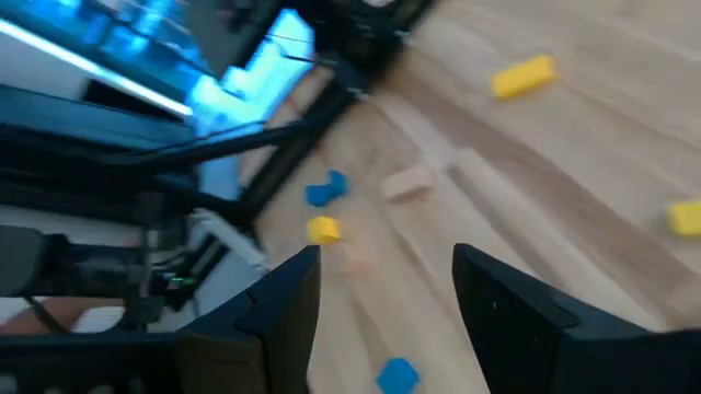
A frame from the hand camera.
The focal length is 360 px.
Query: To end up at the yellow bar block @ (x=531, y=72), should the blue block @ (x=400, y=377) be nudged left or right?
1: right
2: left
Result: 1: right
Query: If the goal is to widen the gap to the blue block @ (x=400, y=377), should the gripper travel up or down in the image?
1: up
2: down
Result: 1: up
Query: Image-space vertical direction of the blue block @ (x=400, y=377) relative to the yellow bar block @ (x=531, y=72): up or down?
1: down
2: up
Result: 1: down
